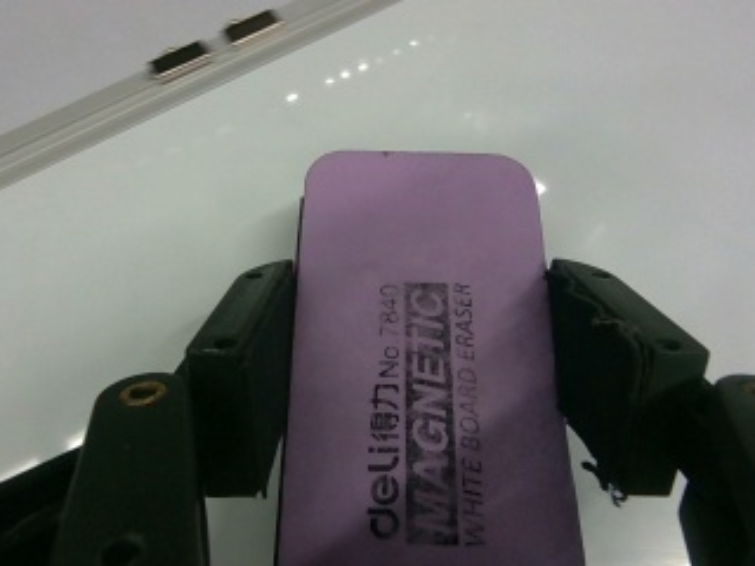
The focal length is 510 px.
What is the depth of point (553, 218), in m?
0.14
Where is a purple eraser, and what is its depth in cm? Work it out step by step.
Position in the image: (425, 465)
Edge pixels: (296, 358), (553, 358)
Span in the image = 553 - 296 = 257 px
Real span ≈ 4.3 cm
Distance from the camera = focal length * real span / span in the image = 510 * 4.3 / 257 = 8.5 cm
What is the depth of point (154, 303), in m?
0.13
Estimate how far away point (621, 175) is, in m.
0.14
